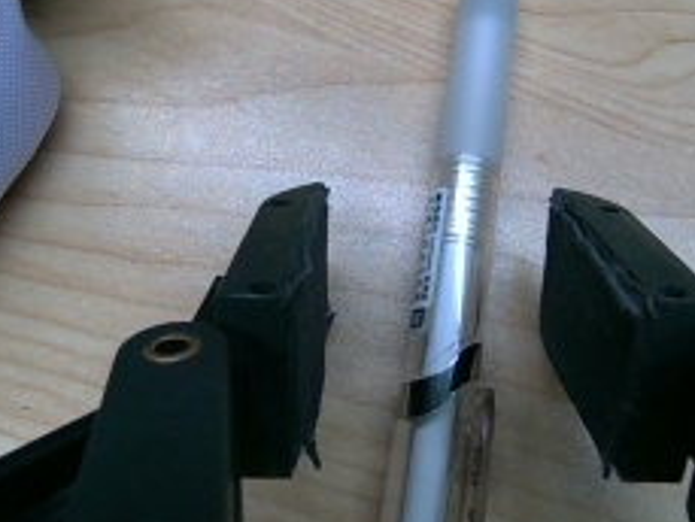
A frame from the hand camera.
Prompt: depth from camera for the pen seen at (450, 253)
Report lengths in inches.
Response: 4.0 in

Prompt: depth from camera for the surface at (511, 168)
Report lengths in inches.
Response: 4.7 in

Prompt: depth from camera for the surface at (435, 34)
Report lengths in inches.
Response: 5.1 in

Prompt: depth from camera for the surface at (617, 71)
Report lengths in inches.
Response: 4.9 in

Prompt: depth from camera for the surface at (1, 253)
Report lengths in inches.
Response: 4.6 in

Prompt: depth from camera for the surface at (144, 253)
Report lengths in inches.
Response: 4.6 in

